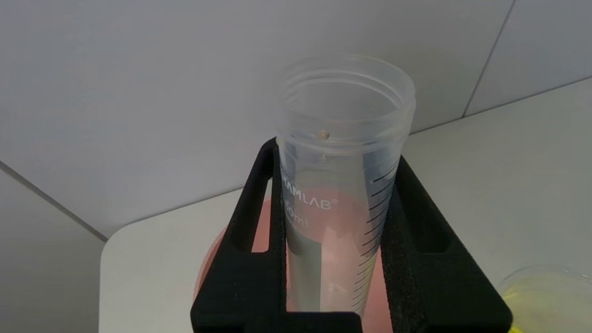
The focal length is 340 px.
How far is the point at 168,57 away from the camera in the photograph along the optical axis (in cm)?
21.1

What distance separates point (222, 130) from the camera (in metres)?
0.28

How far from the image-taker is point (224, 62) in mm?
227

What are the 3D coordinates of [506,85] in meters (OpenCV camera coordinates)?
(0.228, -0.088, 0.363)

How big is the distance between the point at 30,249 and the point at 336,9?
0.35 metres

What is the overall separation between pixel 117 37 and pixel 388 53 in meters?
0.19

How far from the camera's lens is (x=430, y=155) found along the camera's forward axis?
14.04 inches

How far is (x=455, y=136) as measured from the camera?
1.206 ft

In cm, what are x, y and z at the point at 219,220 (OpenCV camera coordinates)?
(-7.4, 5.2, 33.4)

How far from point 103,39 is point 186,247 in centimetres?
19.8

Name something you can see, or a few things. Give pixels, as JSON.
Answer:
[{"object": "emptied yellow tube", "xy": [343, 183]}]

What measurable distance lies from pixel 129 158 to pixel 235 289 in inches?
9.19

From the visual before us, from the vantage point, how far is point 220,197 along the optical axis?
347 mm

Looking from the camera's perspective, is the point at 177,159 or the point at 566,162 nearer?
the point at 177,159

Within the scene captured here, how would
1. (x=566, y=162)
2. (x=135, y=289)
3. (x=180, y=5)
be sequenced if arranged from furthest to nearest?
(x=566, y=162) → (x=135, y=289) → (x=180, y=5)

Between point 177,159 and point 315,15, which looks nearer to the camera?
point 315,15

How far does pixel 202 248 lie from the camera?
1.050 ft

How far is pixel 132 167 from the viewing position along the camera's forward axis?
27.7cm
